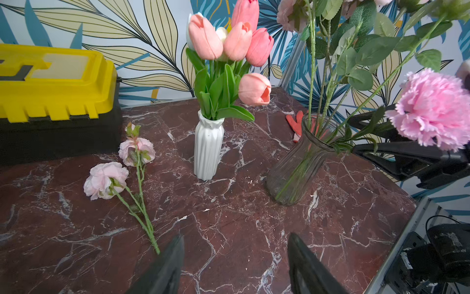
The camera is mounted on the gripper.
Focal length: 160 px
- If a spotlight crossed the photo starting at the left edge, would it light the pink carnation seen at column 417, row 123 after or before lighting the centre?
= after
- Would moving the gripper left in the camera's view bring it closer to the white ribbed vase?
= yes
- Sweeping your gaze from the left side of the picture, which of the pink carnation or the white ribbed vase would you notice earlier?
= the white ribbed vase
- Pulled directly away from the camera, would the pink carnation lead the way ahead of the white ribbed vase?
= no
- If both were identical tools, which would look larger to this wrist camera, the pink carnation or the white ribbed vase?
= the pink carnation
